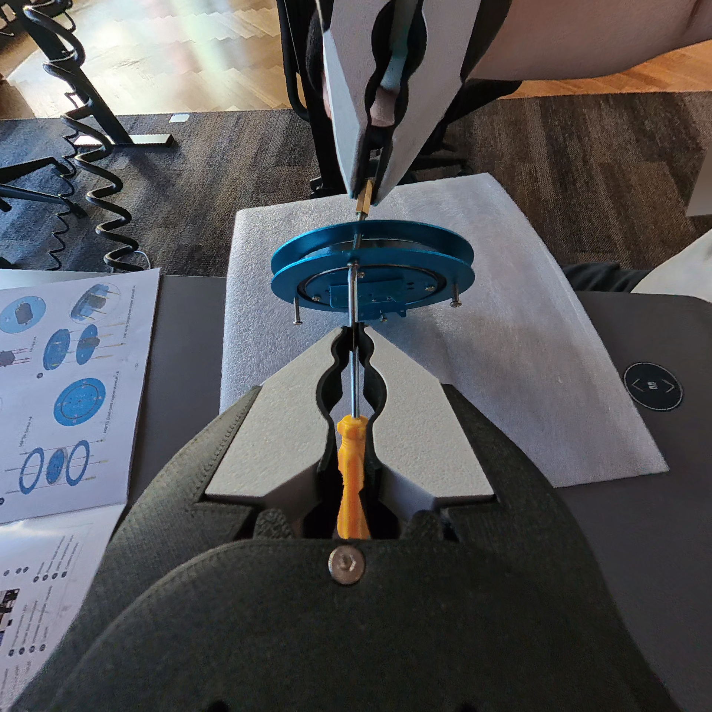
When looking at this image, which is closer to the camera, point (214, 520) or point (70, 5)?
point (214, 520)

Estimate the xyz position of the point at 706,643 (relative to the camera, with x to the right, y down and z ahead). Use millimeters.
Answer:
(175, 144, 149)

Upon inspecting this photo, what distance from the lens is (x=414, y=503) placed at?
0.216 ft

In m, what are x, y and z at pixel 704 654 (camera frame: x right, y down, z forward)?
(0.172, 0.148, 0.148)

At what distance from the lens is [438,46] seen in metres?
0.13

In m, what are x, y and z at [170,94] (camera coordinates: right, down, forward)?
(-1.145, -1.614, 1.840)

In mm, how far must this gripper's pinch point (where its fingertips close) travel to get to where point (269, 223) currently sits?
217

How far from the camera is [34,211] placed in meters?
1.49

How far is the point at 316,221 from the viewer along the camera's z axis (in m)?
0.30

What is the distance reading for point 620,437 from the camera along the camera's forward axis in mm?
189

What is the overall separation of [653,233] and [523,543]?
5.112ft

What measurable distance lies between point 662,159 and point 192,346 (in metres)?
1.89

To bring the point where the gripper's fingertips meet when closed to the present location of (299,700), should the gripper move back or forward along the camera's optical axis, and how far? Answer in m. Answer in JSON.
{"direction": "back", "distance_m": 0.115}

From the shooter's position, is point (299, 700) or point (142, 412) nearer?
point (299, 700)

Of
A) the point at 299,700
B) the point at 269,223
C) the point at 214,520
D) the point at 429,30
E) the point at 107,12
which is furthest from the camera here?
the point at 107,12

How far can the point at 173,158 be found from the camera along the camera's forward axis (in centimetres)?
156.1

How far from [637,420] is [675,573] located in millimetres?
82

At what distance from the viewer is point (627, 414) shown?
0.637ft

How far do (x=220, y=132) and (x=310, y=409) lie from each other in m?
2.08

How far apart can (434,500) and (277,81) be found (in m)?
2.45

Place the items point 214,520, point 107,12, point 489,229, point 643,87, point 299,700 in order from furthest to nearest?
1. point 107,12
2. point 643,87
3. point 489,229
4. point 214,520
5. point 299,700

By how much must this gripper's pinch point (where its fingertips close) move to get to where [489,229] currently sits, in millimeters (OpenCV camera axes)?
(121, -100, 118)

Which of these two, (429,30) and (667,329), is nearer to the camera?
(429,30)

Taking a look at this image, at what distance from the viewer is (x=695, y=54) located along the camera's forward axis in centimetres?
151.2

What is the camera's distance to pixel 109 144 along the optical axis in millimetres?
365

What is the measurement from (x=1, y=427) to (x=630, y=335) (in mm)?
481

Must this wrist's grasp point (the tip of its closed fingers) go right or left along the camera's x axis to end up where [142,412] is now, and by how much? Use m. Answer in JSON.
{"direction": "left", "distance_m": 0.165}
